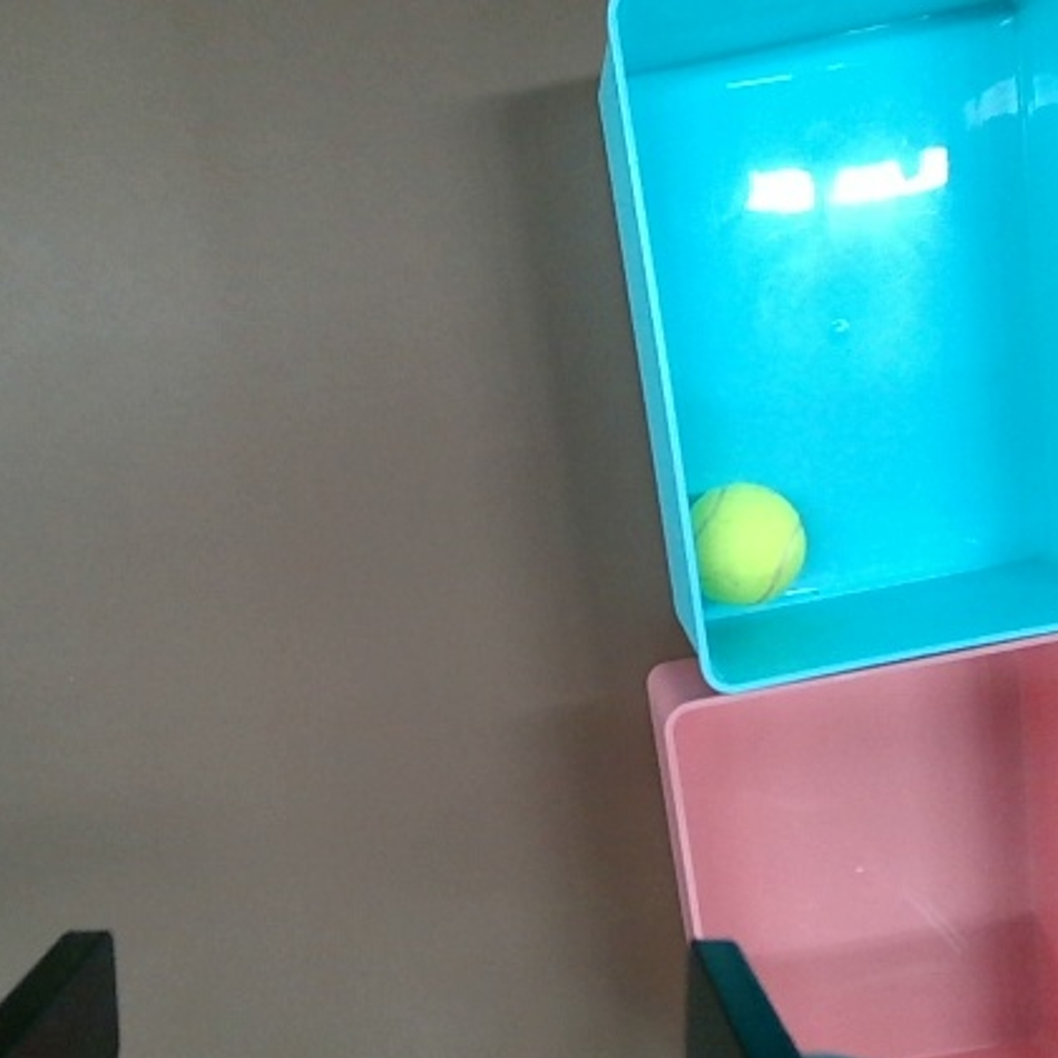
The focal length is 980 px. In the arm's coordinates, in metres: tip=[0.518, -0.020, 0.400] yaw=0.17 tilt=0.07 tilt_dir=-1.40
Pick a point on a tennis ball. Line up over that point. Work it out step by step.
Tennis ball: pixel (750, 529)
Going straight down, the gripper lands at: (447, 582)
Error right in the picture ≈ 0.160 m
Error up in the picture ≈ 0.033 m
Picture right, in the arm's axes = (cos(yaw), sin(yaw)) = (cos(0.17), sin(0.17)) = (0.986, 0.169)
Picture up, in the arm's axes = (-sin(yaw), cos(yaw)) = (-0.169, 0.986)
Move = error right * picture right + error up * picture up = 0.160 * (0.986, 0.169) + 0.033 * (-0.169, 0.986) = (0.152, 0.060) m
Target = tip + move = (0.518, -0.020) + (0.152, 0.060) = (0.670, 0.040) m
Length of the move = sqrt(0.152^2 + 0.060^2) = 0.163 m
Already lined up (within 0.02 m)? 0.163 >= 0.02, so no
